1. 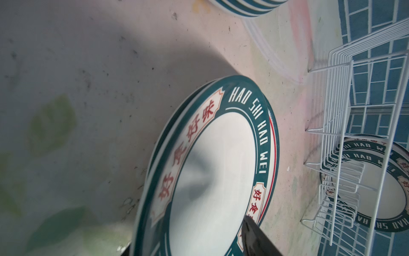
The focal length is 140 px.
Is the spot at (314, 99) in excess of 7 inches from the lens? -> Yep.
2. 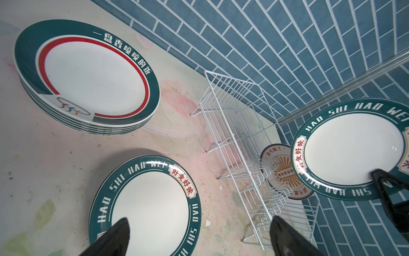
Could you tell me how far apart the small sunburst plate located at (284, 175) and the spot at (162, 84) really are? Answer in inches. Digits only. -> 18.7
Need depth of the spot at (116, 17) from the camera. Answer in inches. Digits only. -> 16.5
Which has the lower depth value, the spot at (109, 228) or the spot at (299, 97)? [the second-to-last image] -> spot at (109, 228)
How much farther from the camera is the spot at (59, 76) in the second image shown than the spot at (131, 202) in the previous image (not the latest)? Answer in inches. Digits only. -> 4.5
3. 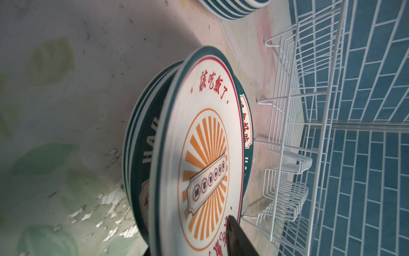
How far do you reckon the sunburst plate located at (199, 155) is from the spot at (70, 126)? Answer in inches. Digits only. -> 3.5
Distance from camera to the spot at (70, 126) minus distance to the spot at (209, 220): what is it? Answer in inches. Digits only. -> -1.4
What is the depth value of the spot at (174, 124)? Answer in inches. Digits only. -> 2.8
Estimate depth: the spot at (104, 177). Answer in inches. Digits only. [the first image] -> 3.6
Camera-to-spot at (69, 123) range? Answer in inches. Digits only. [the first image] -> 3.1
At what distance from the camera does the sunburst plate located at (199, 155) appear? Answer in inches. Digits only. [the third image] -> 4.6
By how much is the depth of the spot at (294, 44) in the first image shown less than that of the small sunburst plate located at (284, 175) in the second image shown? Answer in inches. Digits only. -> 9.8
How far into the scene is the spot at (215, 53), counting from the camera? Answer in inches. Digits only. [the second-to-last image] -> 20.7
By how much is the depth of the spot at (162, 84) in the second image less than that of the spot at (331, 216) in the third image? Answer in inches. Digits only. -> 9.0
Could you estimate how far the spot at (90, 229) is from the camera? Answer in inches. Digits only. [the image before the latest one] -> 7.1
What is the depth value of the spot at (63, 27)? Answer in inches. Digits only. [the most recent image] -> 3.4
